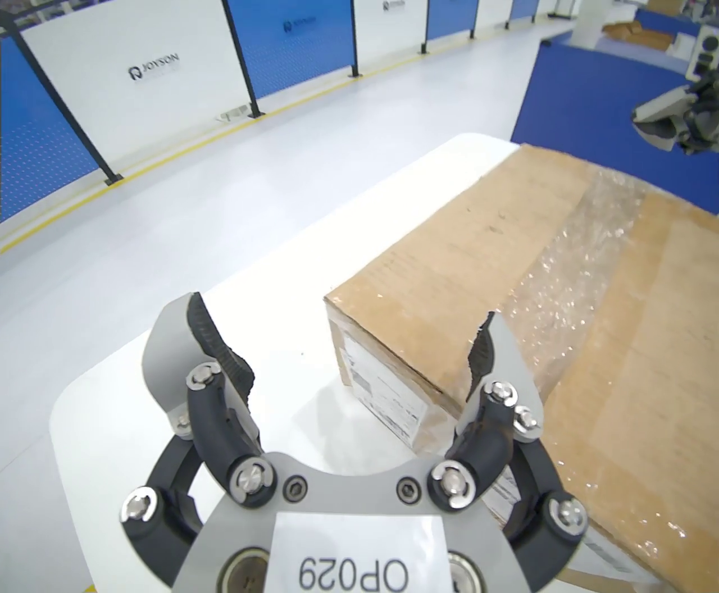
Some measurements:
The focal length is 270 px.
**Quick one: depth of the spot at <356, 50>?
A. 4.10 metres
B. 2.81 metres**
B. 2.81 metres

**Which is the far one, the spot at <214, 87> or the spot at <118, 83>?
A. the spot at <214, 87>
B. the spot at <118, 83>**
A. the spot at <214, 87>

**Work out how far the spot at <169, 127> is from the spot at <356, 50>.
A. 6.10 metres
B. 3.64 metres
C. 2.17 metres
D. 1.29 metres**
C. 2.17 metres

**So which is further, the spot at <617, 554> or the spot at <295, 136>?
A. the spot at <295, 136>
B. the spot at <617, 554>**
A. the spot at <295, 136>

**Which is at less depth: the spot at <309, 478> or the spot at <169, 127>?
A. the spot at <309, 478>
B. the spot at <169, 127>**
A. the spot at <309, 478>

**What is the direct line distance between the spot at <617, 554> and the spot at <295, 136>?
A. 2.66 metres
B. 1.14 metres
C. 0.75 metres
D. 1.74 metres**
A. 2.66 metres

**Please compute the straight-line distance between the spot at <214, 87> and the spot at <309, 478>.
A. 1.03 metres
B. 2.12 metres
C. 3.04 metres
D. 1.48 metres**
C. 3.04 metres

